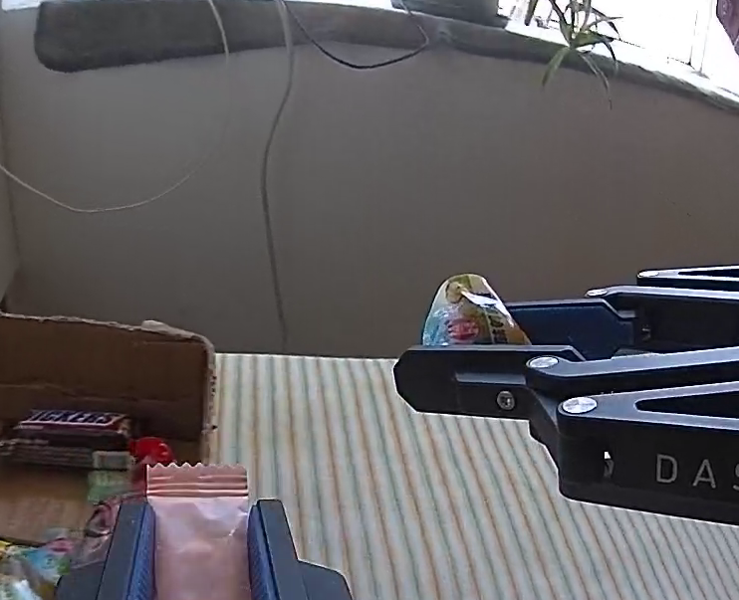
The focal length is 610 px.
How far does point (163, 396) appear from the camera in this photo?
27.0 centimetres

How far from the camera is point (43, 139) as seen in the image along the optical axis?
0.574 m

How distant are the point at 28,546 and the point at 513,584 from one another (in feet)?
0.692

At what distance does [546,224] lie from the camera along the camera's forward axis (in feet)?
2.475

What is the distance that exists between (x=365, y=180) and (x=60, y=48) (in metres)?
0.355

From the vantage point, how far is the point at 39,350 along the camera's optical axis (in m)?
0.256

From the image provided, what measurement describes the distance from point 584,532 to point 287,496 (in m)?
0.153

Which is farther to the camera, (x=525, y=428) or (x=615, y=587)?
(x=525, y=428)

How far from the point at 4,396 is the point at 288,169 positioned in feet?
1.440

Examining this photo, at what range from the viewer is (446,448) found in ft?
1.047

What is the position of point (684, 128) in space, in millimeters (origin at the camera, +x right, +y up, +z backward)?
(447, 236, -744)

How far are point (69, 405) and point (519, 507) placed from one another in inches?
9.08

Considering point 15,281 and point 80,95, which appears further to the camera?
point 15,281

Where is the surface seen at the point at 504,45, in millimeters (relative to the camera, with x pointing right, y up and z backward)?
(165, 283, -640)

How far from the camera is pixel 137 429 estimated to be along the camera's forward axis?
0.253m

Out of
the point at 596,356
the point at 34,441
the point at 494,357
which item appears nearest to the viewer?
the point at 494,357

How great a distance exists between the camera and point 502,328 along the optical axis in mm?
176

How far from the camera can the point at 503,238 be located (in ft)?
2.452

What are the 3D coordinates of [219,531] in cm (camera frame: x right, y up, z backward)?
(-2.7, -4.3, -10.6)

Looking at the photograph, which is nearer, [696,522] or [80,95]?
[696,522]

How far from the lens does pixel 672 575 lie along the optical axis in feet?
0.874

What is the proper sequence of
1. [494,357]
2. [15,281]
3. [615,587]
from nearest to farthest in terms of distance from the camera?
[494,357], [615,587], [15,281]

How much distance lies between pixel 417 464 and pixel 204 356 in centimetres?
12.3
